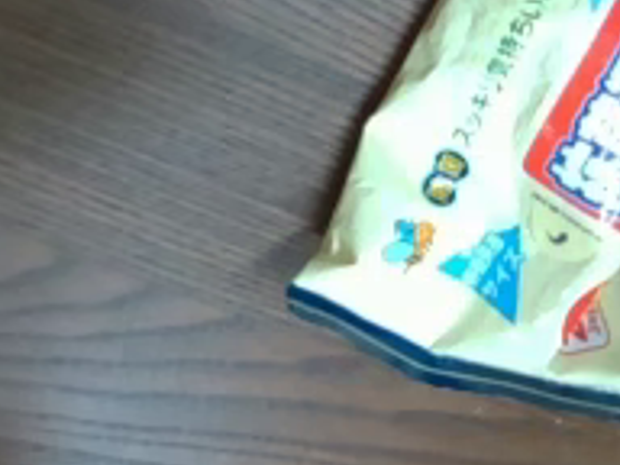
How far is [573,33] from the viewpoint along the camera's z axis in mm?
333

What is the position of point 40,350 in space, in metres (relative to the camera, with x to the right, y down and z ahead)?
(-0.093, 0.040, 0.357)

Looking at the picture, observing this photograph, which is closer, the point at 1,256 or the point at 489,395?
the point at 1,256

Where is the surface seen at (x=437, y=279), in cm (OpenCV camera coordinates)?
(4.1, 1.5, 35.0)

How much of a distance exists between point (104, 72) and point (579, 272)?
0.172m

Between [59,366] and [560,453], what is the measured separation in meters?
0.192

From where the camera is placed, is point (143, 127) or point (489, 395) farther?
point (489, 395)

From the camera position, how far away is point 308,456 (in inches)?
15.45

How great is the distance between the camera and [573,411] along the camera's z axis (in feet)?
1.294

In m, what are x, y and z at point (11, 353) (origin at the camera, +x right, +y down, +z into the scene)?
(-0.103, 0.041, 0.355)

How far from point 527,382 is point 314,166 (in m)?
0.104

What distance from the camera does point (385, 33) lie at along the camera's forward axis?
13.35 inches

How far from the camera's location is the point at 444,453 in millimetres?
402

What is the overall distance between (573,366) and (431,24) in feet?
0.414

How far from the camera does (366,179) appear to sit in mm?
341

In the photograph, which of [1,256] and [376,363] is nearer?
[1,256]

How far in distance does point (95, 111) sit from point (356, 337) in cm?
11.5

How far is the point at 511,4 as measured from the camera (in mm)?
332

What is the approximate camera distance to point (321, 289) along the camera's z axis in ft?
1.136

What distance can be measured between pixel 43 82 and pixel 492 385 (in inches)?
7.15

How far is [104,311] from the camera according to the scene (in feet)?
1.169
